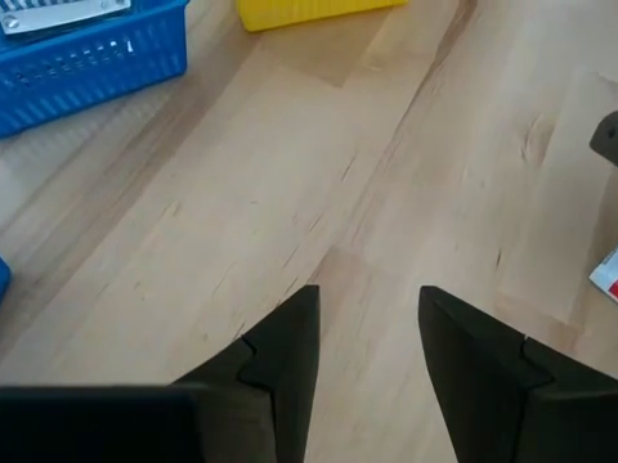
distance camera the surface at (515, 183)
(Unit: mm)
248 millimeters.
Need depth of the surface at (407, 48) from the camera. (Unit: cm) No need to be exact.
29 centimeters.
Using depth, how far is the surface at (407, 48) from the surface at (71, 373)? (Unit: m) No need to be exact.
0.28 meters.
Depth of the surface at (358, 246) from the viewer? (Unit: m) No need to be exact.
0.23 meters.
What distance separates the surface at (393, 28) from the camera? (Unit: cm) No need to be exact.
30 centimeters.
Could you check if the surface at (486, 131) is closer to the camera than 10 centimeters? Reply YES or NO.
NO.
